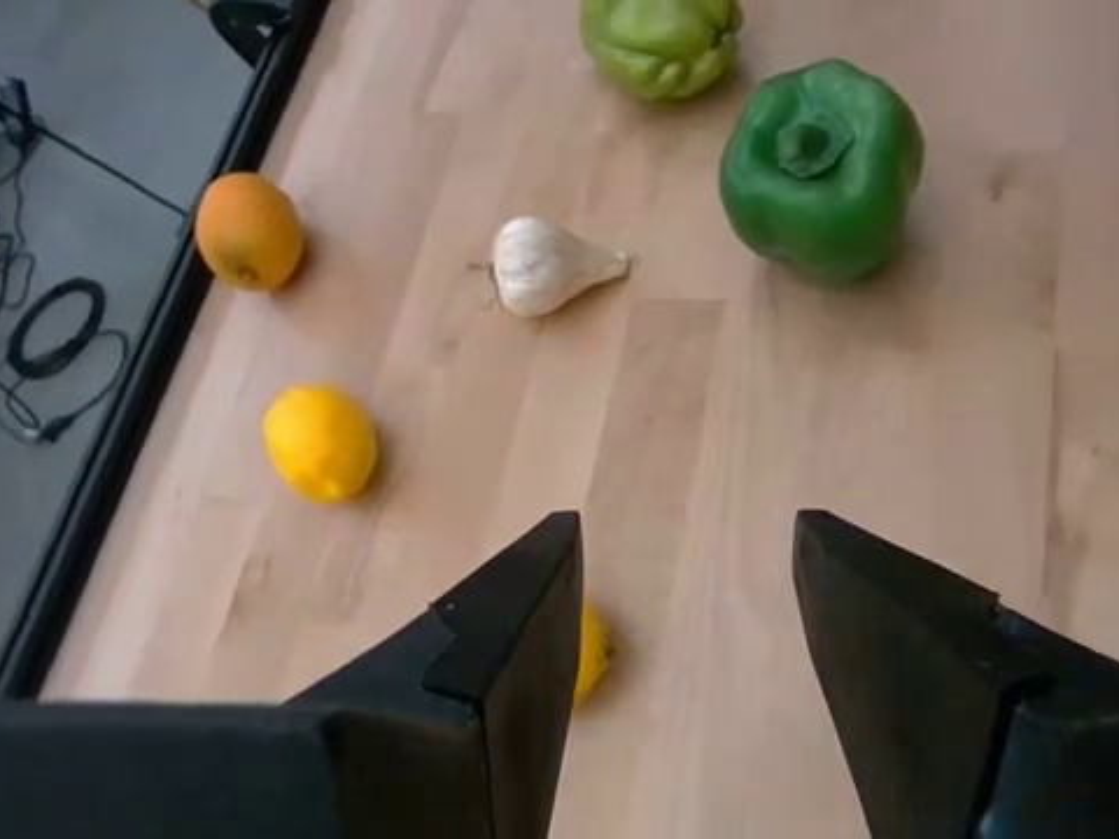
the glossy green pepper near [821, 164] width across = 2.9 in
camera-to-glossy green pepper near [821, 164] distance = 11.2 in
